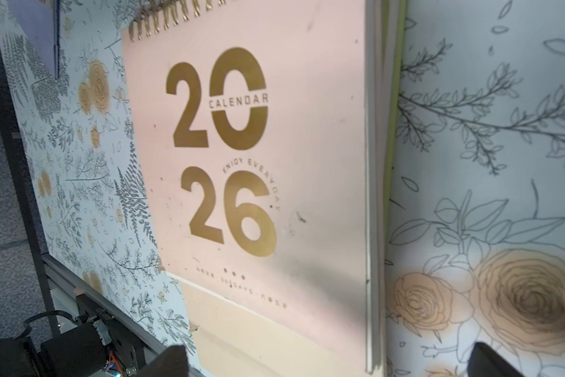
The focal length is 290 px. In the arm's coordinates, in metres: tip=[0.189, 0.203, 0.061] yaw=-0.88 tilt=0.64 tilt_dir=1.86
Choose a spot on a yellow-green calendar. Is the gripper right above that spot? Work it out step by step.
Yellow-green calendar: pixel (394, 71)
Where the gripper would land: (357, 323)
Error right in the image ~ -0.002 m
Error up in the image ~ 0.091 m
Image right, in the arm's axes = (cos(yaw), sin(yaw)) = (cos(-0.88), sin(-0.88)) = (0.637, -0.771)
Image up, in the arm's axes = (-sin(yaw), cos(yaw)) = (0.771, 0.637)
Move = error right * image right + error up * image up = -0.002 * (0.637, -0.771) + 0.091 * (0.771, 0.637) = (0.069, 0.060) m
New position = tip + move = (0.189, 0.203) + (0.069, 0.060) = (0.258, 0.263) m
Length of the move = sqrt(0.069**2 + 0.060**2) = 0.091 m
Lined up (within 0.02 m)? 0.091 >= 0.02, so no
